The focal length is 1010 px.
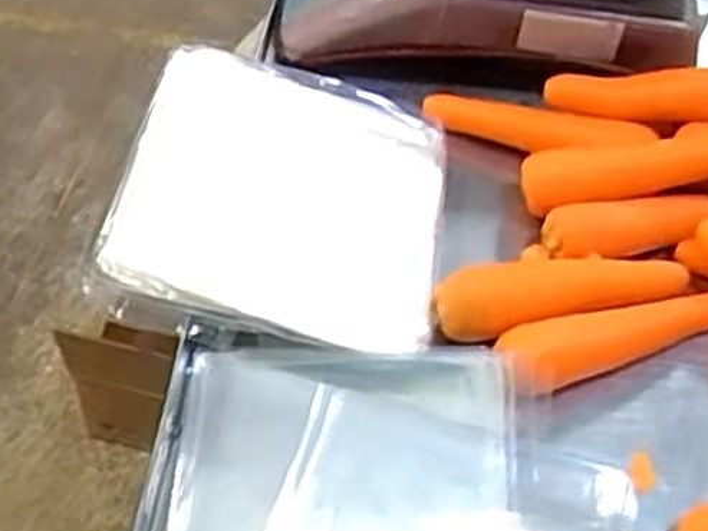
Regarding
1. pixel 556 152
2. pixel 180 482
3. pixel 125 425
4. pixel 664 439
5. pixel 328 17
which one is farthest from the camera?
pixel 125 425

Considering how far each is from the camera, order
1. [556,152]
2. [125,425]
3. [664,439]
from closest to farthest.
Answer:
1. [664,439]
2. [556,152]
3. [125,425]

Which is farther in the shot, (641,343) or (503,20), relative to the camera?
(503,20)

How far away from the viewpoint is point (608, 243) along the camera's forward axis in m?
0.680

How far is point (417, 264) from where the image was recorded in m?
0.791

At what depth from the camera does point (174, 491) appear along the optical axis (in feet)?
1.862

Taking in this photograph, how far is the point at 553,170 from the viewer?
705 millimetres

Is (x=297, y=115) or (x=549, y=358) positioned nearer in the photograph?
(x=549, y=358)

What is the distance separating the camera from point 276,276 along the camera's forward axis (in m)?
0.813

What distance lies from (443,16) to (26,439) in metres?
1.118

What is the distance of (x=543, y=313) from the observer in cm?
64.1

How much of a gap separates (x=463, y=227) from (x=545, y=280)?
0.113 meters

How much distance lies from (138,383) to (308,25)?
2.421ft

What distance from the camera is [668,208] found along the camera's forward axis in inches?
27.79

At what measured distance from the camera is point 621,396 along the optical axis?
0.650m

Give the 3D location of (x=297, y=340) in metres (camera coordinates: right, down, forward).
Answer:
(-0.034, 0.046, 0.621)

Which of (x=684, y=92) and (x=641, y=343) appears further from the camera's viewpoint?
(x=684, y=92)

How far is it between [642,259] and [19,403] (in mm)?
1219

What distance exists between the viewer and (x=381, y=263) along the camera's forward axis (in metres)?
0.795

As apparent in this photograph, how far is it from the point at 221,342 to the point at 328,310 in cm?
20.5

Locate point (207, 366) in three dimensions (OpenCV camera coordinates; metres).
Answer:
(-0.089, 0.061, 0.622)

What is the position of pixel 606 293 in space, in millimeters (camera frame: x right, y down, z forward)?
(165, 18, 657)

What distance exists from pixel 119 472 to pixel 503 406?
3.533 ft
